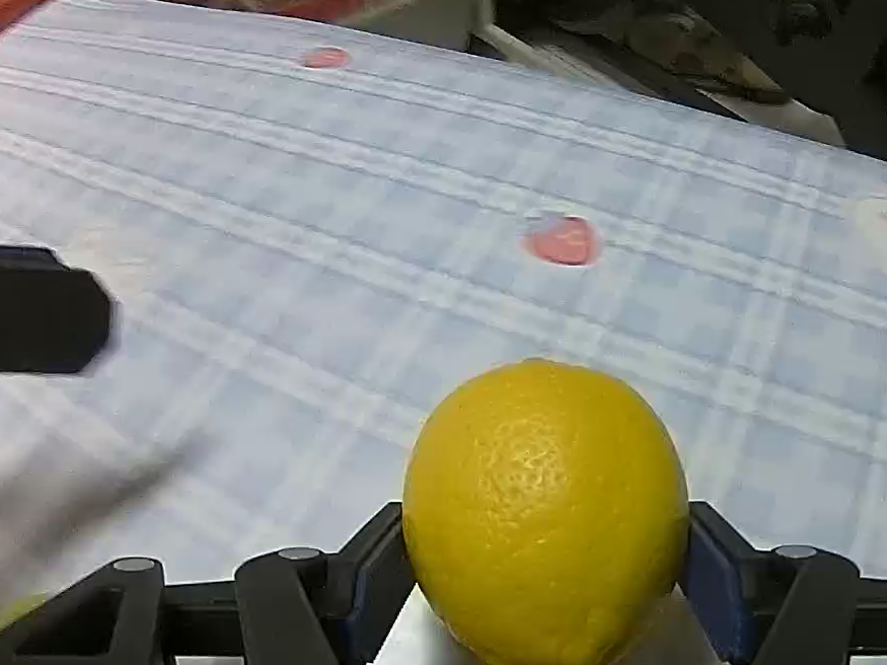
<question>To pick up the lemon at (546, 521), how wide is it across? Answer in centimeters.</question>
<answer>Maybe 5.0 cm.</answer>
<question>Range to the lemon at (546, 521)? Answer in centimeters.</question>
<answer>11.2 cm from the camera.</answer>
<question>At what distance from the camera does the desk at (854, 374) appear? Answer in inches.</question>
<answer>Approximately 8.8 in.</answer>
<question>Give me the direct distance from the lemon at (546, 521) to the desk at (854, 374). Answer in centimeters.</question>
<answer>They're about 14.9 cm apart.</answer>
